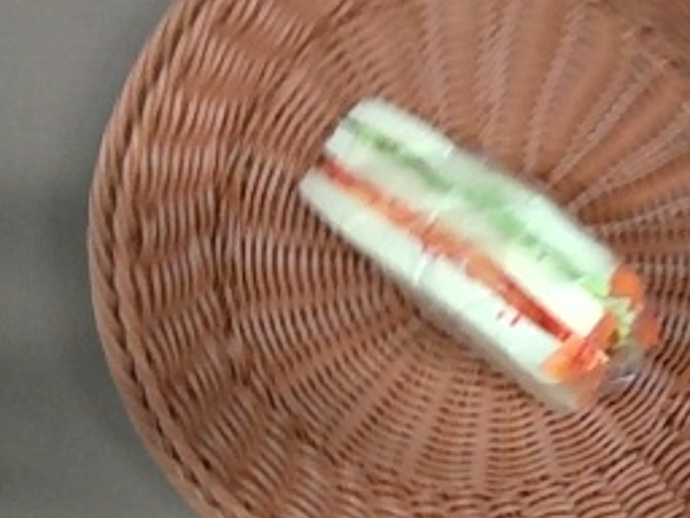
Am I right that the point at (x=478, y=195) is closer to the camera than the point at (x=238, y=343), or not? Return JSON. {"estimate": true}
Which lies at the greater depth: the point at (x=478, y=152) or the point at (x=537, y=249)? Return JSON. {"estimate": "point at (x=478, y=152)"}
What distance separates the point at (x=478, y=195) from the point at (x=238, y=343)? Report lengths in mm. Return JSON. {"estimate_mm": 140}
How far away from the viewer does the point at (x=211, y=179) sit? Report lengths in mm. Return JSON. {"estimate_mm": 429}
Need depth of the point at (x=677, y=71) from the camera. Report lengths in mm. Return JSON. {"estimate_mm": 403}
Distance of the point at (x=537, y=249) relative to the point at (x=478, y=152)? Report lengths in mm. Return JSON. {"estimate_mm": 95}
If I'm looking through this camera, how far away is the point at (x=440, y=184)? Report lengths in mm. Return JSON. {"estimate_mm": 364}
